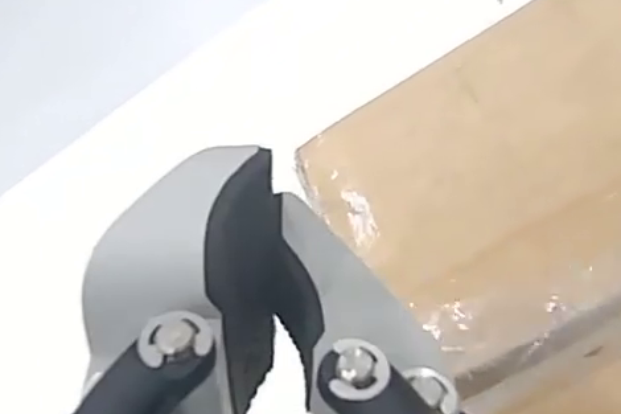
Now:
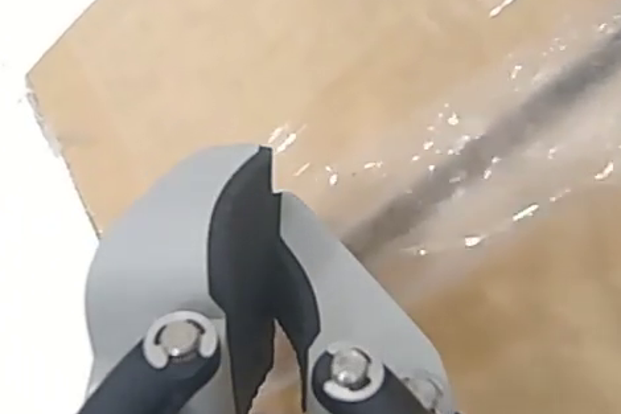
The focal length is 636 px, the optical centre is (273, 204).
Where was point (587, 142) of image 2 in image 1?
out of view
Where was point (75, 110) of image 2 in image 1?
[338, 184]
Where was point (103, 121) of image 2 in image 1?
[362, 197]
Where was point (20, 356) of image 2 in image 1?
hidden
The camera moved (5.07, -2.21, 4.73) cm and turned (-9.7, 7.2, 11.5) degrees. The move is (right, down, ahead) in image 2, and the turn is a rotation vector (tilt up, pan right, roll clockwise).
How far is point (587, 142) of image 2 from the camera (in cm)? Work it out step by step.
Match in image 1: out of view, so can't triangulate
Depth by eye ≈ 13.4 cm
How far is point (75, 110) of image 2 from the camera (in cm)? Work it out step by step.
Match in image 1: (338, 184)
Lens distortion: small
Without the rotation = (338, 184) rotated by (9.7, -7.2, -11.5) degrees = (242, 71)
Parallax in x = 242 - 75 = 167 px
Pixels from centre = 242 - 273 = -31 px
Depth = (focal length * move right - pixels from centre * move ahead) / parallax = (636 * 5.07 - (-31) * 4.73) / 167 = (3224.52 - (-146.63)) / 167 = 3371.15 / 167 = 20.2 cm
